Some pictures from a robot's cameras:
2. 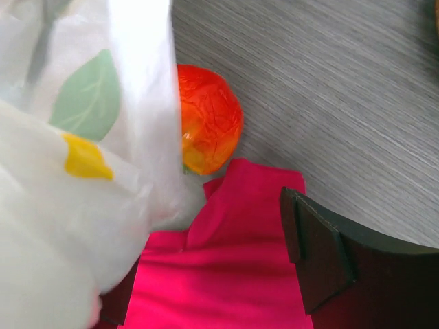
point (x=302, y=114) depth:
8 inches.
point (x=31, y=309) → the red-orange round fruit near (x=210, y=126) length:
5 inches.
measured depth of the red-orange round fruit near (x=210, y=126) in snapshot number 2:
6 inches.
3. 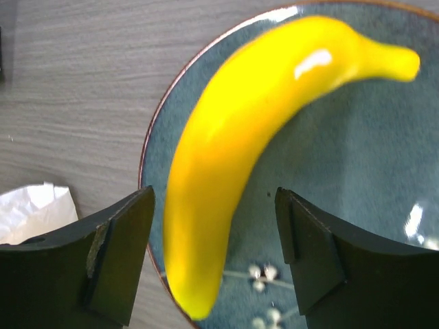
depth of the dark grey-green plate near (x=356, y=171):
6 inches.
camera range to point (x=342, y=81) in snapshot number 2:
8 inches.
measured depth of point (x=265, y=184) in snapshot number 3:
7 inches.
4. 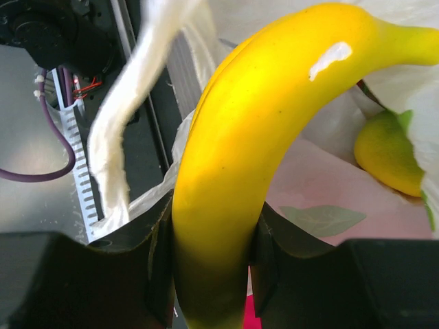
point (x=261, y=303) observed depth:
4 inches.
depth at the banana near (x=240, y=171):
4 inches.
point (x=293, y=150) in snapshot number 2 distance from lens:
8 inches.
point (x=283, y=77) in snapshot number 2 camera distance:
8 inches.
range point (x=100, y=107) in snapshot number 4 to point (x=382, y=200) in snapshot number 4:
13 inches.
